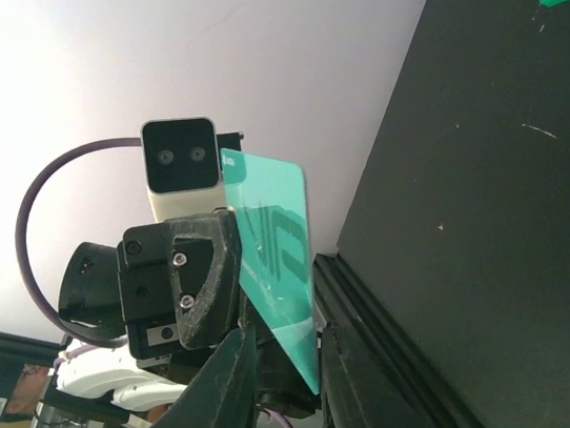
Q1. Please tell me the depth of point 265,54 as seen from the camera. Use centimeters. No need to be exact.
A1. about 65 centimeters

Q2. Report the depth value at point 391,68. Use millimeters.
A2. about 687 millimeters

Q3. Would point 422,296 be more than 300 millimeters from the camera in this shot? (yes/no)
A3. yes

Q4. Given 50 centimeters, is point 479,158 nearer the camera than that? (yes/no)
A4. yes

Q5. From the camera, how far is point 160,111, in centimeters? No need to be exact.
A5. about 65 centimeters

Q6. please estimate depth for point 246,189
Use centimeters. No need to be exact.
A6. about 13 centimeters

